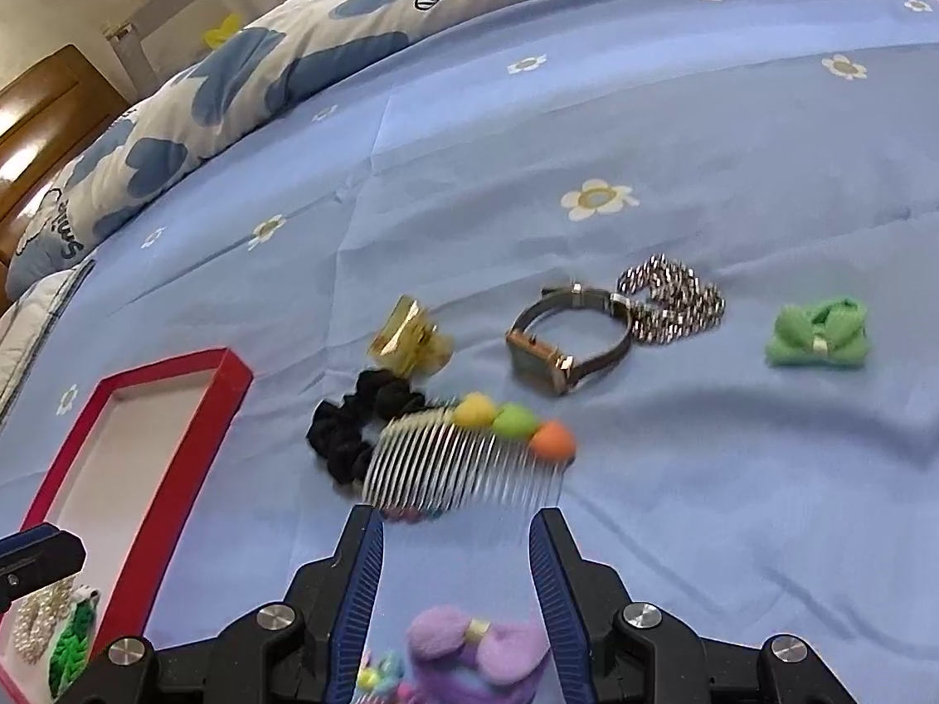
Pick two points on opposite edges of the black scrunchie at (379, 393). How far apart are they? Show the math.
True size ≈ 5.4 cm
Edges: (324, 460), (398, 376)
Apparent size = sqrt((398 - 324)^2 + (460 - 376)^2) = 112 px
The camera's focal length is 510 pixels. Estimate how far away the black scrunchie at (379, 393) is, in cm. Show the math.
Depth = focal length * true size / apparent size = 510 * 5.4 / 112 = 24.6 cm
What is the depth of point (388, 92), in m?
0.600
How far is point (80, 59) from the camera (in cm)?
113.4
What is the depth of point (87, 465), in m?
0.374
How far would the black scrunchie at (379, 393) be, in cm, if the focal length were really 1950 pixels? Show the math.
Depth = focal length * true size / apparent size = 1950 * 5.4 / 112 = 94.0 cm
